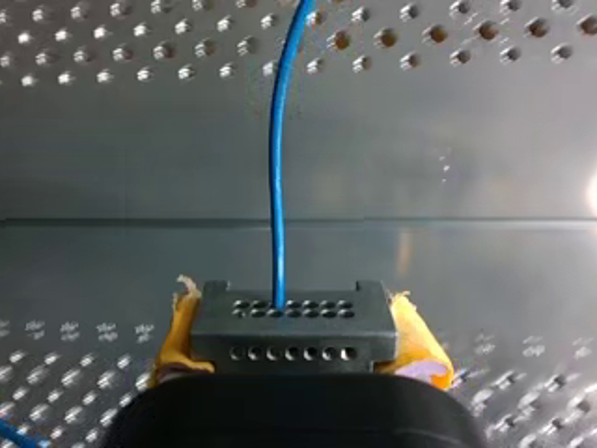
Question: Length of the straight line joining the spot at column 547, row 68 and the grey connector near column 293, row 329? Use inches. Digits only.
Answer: 7.1

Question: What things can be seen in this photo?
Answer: A grey connector block with rows of holes, blue cable, yellow-orange gripper fingertips, a black rounded part and a metal surface with perforated areas.

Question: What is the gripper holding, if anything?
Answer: A grey connector block

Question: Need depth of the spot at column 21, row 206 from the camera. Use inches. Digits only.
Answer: 10.9

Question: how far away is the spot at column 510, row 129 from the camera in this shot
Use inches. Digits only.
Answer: 9.4

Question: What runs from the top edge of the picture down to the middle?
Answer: A blue cable

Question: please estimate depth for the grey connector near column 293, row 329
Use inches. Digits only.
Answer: 4.4

